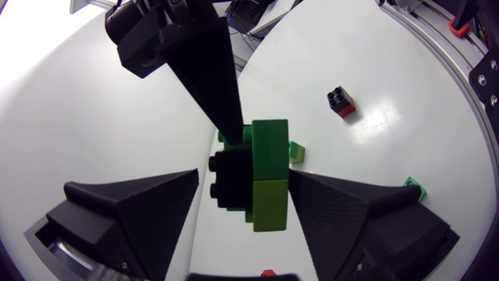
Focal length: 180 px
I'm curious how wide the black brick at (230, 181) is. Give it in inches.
Approx. 0.7 inches.

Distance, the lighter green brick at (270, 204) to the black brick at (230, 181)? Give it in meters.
Approx. 0.025 meters.

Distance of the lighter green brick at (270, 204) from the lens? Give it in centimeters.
Approx. 8.7 centimeters.

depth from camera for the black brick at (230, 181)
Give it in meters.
Approx. 0.090 meters.

